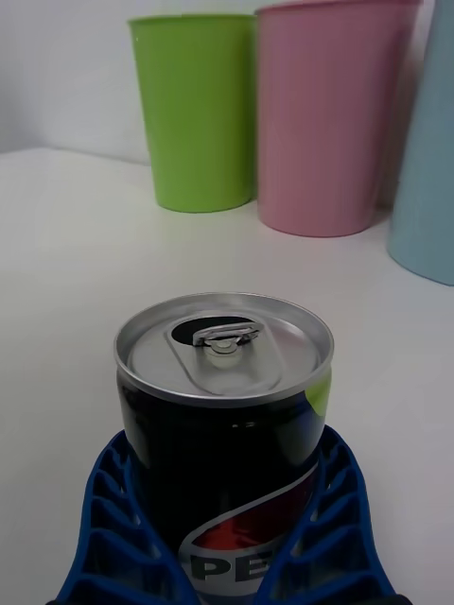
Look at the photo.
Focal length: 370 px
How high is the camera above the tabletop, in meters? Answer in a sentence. The camera is at 0.181 meters.
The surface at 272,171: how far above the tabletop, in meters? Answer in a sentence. Its height is 0.068 meters.
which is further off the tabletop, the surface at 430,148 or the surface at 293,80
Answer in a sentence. It's the surface at 293,80.
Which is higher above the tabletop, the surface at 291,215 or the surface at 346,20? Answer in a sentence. It's the surface at 346,20.
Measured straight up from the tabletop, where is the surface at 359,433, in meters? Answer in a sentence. It's 0.000 meters up.
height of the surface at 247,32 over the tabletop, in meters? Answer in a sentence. Its height is 0.203 meters.
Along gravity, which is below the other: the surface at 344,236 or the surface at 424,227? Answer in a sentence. The surface at 344,236 is lower.
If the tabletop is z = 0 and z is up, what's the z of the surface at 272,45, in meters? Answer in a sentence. It's 0.189 meters up.
